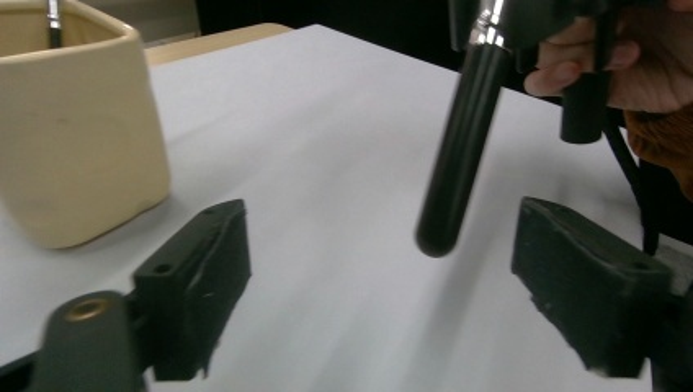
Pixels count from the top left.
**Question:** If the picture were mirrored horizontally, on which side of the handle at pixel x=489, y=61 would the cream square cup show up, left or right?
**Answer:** Right.

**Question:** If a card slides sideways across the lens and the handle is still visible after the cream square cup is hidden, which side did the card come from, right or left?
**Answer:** Left.

